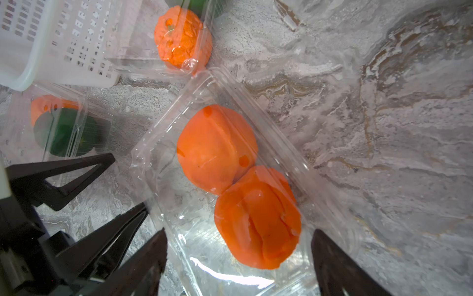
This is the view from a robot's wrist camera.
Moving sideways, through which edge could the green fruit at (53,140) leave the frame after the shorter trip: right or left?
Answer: left
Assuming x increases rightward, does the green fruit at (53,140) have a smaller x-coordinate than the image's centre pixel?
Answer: yes
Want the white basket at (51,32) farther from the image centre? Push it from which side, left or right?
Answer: right
